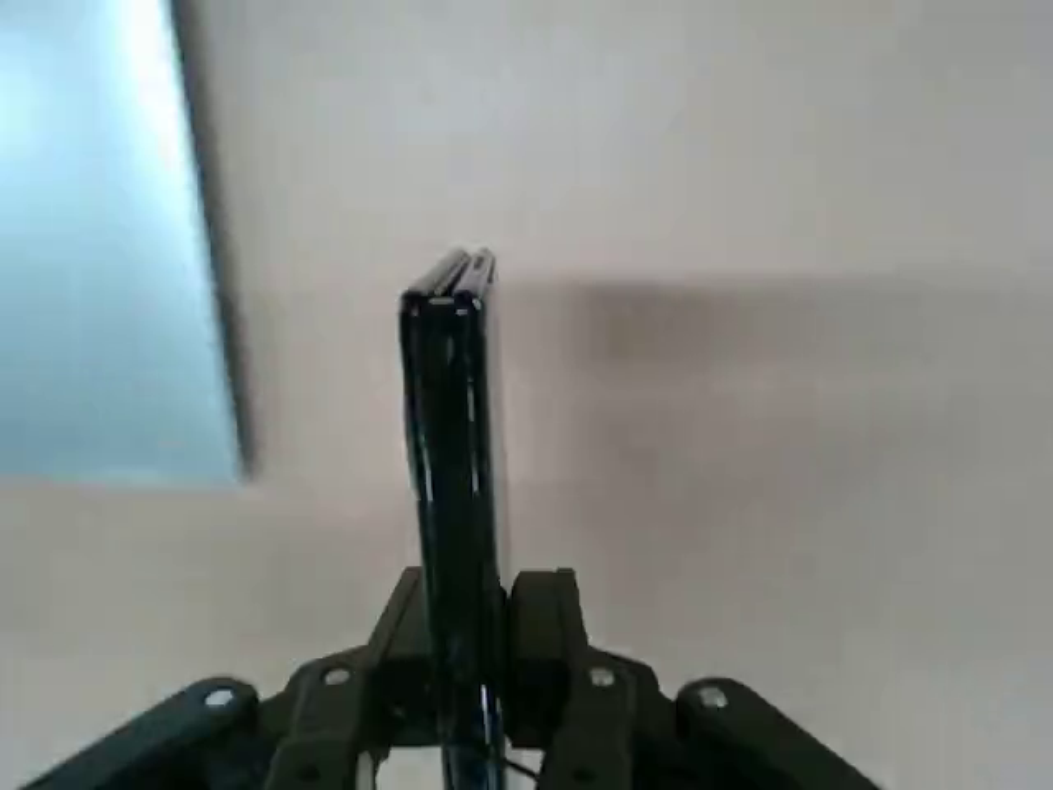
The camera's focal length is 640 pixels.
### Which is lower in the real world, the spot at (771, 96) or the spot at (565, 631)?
It's the spot at (771, 96).

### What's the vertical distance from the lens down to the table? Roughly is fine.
It's 242 mm up.

